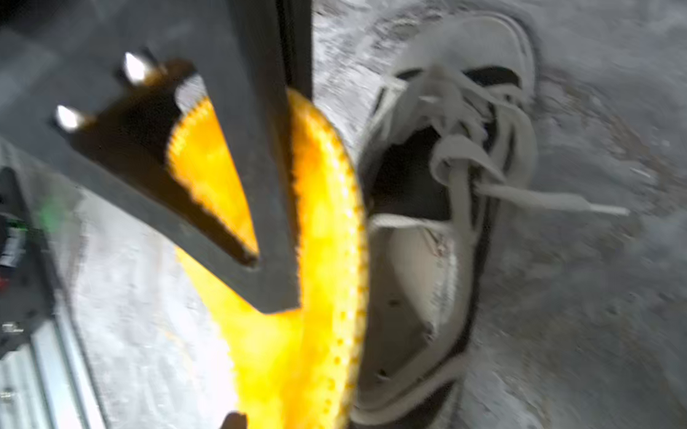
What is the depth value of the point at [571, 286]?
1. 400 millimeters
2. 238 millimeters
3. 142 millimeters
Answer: 2
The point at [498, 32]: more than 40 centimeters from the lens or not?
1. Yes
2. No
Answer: 2
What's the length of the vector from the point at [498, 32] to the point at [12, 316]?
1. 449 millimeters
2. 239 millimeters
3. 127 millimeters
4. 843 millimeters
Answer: 1
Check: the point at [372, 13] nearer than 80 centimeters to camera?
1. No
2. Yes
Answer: 2
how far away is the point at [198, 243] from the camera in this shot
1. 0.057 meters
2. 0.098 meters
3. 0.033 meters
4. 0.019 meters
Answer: 2
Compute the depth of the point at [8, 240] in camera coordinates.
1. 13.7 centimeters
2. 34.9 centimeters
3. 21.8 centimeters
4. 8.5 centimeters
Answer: 2
